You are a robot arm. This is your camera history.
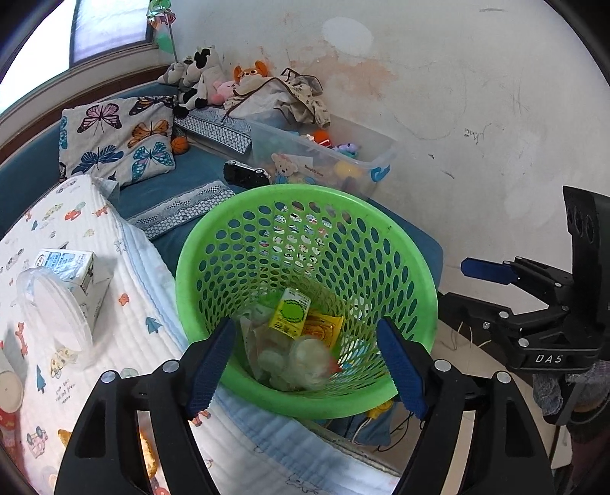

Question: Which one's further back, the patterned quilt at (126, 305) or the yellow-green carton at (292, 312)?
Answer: the yellow-green carton

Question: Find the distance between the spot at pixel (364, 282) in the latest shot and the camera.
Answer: 35 cm

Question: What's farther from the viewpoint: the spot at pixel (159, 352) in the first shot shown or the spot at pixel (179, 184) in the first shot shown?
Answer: the spot at pixel (179, 184) in the first shot shown

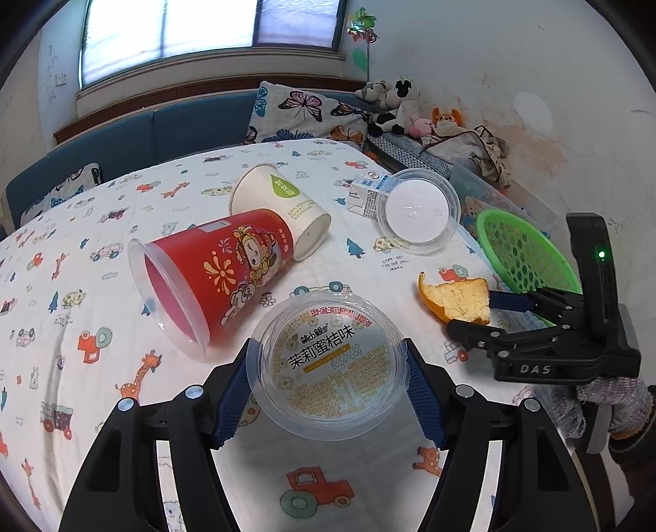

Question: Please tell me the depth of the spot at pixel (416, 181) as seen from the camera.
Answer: 26 cm

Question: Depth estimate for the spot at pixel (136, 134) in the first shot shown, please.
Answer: 72 cm

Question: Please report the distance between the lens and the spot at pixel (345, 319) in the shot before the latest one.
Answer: 41 cm

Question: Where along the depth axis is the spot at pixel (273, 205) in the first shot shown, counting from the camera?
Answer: 30 cm

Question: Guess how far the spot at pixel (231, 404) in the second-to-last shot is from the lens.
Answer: 14 cm

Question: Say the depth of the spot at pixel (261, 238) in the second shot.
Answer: 18 cm

